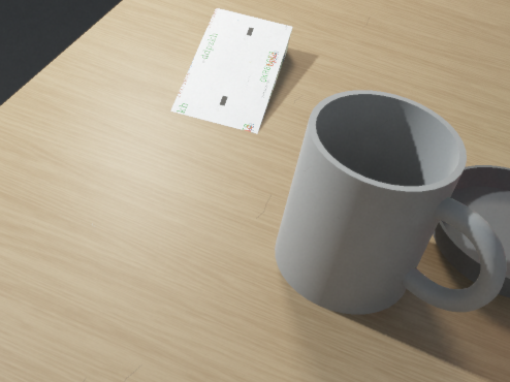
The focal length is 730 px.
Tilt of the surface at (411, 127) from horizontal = 90 deg
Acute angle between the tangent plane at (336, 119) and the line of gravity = 0 deg
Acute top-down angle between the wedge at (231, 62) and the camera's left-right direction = 78 deg
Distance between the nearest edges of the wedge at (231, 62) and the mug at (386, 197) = 6.8 cm
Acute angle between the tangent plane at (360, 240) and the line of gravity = 0 deg
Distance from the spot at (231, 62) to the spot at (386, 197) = 20.3 cm
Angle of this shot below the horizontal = 42 deg
